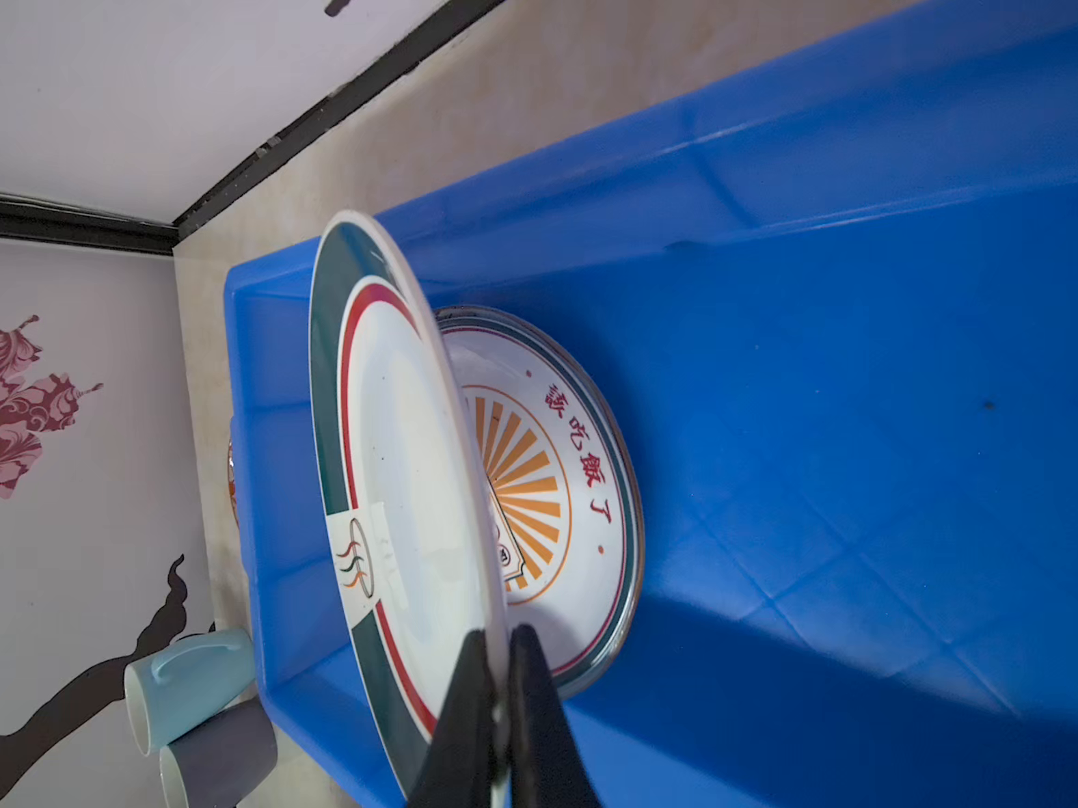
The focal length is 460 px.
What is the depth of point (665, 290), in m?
0.198
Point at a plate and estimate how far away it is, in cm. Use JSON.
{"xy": [567, 502], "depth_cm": 21.9}
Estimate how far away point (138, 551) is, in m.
0.593
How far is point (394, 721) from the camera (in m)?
0.183
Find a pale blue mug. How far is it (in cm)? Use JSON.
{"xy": [179, 685], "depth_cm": 45.8}
